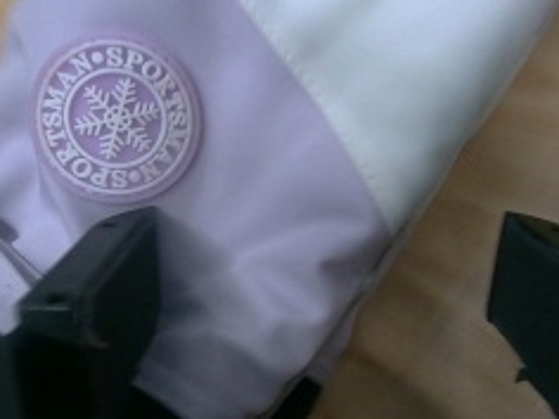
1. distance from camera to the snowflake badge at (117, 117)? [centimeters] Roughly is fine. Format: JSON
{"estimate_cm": 10}
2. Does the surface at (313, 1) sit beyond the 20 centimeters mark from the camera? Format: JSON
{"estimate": false}
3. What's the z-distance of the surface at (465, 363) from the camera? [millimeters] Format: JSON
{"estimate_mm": 118}
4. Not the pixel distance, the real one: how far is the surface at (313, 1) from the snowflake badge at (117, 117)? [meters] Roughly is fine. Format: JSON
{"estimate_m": 0.05}
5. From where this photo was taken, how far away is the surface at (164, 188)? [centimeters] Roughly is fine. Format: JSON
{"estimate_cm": 10}
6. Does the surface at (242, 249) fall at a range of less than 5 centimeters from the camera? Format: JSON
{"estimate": false}
